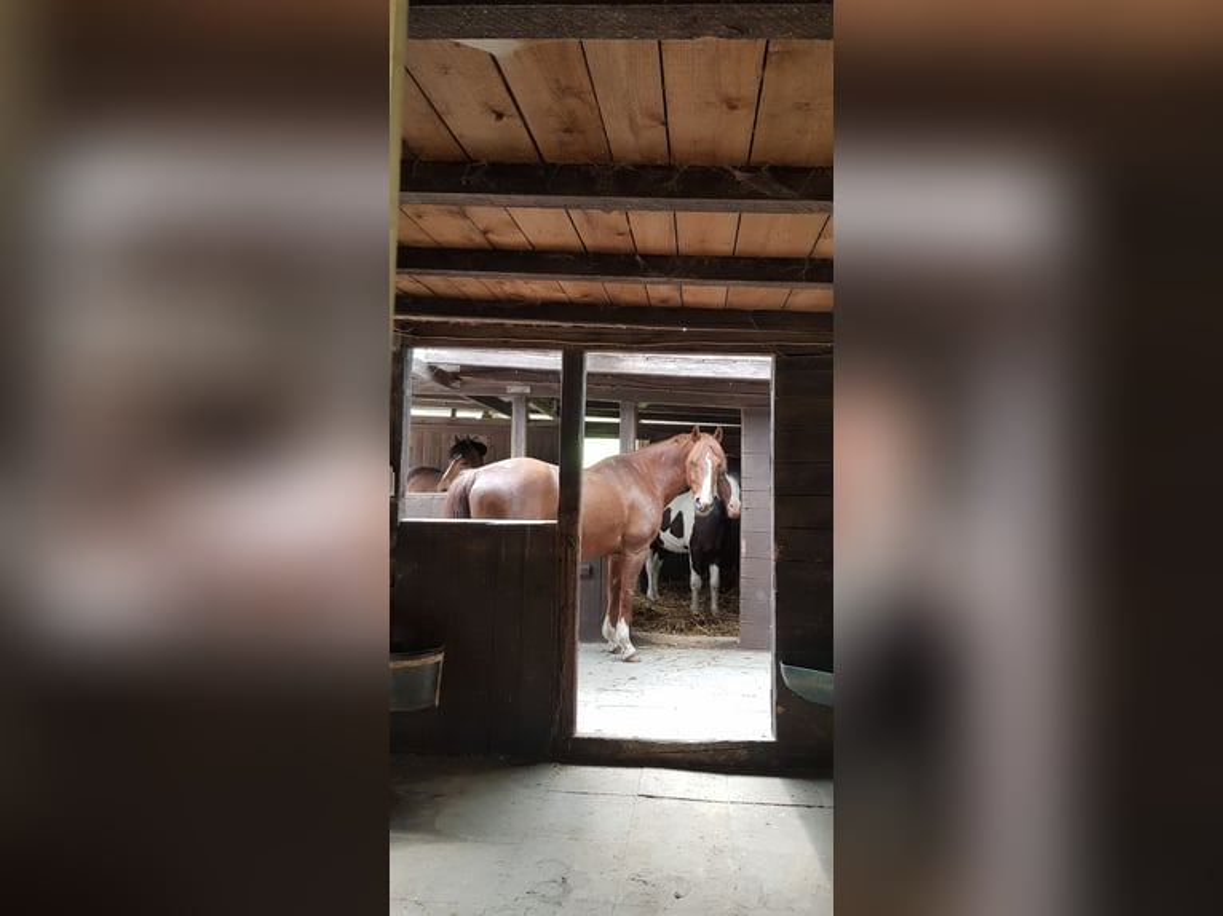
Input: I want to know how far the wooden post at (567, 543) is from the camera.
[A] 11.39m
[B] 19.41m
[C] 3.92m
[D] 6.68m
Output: [C] 3.92m
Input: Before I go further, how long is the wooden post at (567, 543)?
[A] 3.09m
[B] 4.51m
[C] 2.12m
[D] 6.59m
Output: [C] 2.12m
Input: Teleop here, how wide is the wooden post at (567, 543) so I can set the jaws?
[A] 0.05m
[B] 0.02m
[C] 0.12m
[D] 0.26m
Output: [C] 0.12m
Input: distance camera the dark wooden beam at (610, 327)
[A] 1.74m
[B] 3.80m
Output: [B] 3.80m
